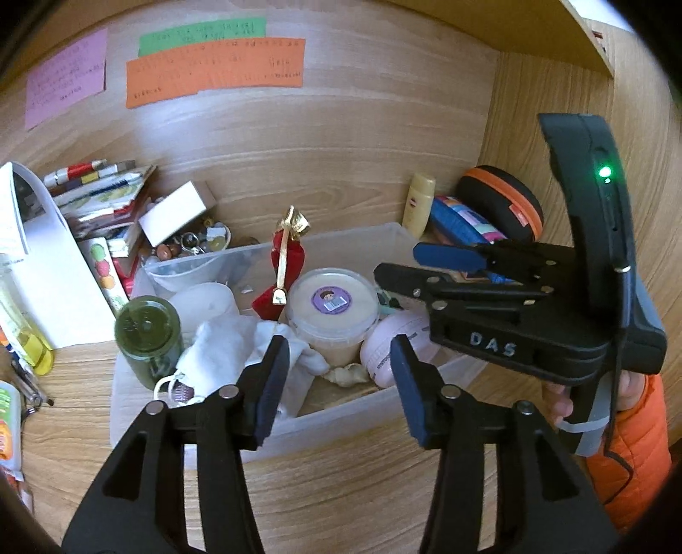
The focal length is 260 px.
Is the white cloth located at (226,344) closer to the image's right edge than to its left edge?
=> no
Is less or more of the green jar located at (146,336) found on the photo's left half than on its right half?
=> more
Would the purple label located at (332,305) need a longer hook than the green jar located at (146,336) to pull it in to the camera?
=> yes
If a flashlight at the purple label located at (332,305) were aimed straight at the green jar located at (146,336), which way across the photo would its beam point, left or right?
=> left
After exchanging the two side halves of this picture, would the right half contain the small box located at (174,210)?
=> yes
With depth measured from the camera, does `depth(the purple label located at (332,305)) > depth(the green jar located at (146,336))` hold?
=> yes
